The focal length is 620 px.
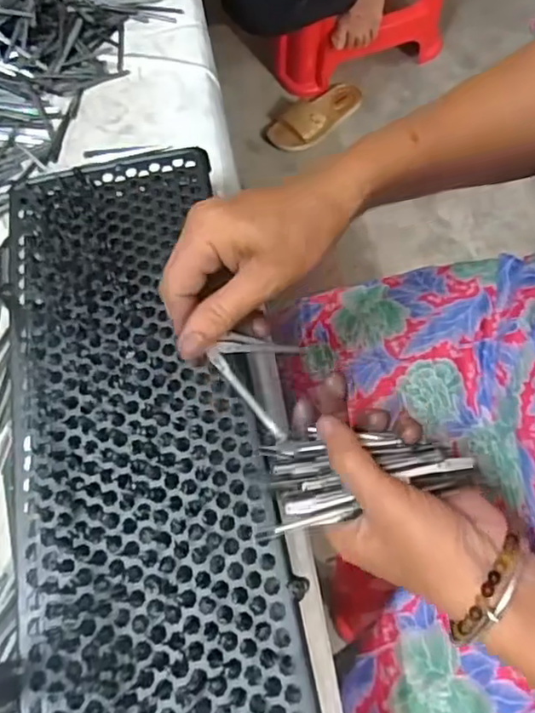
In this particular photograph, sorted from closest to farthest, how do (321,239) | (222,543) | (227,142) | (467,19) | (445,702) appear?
(321,239), (222,543), (445,702), (227,142), (467,19)

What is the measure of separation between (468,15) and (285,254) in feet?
4.602

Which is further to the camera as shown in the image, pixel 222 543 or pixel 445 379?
pixel 445 379

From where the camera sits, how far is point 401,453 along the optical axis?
0.351 m

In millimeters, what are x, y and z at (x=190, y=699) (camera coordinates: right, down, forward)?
(-36, 158, 345)

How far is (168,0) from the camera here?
593 mm

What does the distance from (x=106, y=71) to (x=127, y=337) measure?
312mm

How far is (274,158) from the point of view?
124.5 cm

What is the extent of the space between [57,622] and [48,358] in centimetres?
14.1

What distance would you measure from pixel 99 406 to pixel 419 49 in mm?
1262

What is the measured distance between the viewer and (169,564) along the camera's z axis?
361mm

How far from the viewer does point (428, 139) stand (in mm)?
345

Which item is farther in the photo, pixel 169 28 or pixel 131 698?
pixel 169 28

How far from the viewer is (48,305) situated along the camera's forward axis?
1.339 feet

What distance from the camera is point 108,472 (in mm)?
374

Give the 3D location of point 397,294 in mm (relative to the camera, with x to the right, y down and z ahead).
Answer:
(114, -61, 535)

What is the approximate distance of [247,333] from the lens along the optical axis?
1.161ft

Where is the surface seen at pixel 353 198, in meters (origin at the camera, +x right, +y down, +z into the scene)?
(0.047, -0.090, 0.326)

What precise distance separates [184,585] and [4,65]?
1.572 feet

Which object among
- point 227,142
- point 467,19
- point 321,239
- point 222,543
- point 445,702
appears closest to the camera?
point 321,239

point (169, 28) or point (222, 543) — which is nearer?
point (222, 543)

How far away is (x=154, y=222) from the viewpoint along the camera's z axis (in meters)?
0.432

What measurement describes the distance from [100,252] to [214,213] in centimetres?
14.0
